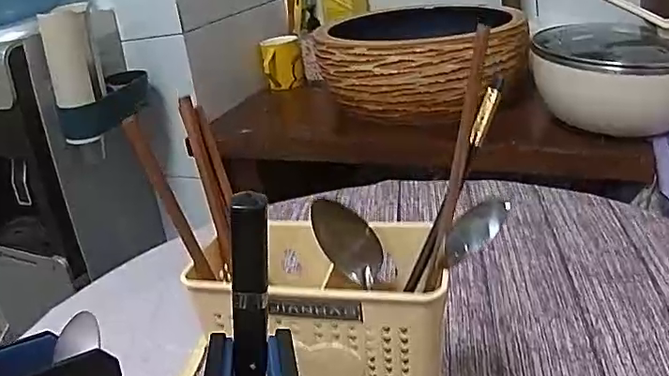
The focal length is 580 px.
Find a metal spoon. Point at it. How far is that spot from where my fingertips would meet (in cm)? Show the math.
Where the fingertips would meet: at (257, 359), depth ≈ 12.9 cm
Metal spoon: at (344, 234), depth ≈ 32.0 cm
Ahead = object depth − fingertip depth = 32.0 − 12.9 = 19.1 cm
Right of the fingertips ≈ 5.0 cm
Down from the fingertips ≈ -1.7 cm
Straight-line distance = √(ahead² + right² + down²) = √(19.1² + 5.0² + (-1.7)²) = 19.8 cm
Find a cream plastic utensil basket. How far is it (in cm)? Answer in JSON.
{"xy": [371, 349], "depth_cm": 28.6}
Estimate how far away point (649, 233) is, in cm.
50.3
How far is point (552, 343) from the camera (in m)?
0.408
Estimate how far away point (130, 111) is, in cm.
102.6
